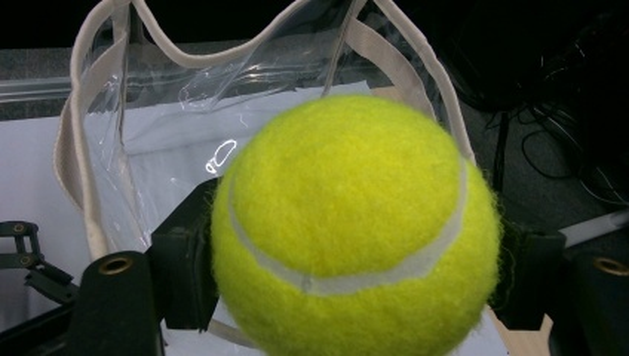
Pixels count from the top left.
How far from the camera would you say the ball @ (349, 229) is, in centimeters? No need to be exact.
6cm
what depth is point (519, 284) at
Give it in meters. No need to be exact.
0.07m
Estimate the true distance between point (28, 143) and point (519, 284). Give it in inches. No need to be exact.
18in
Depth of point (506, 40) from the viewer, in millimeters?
1318mm
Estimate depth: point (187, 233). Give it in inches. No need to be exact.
3in
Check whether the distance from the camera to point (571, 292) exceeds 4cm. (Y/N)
Y
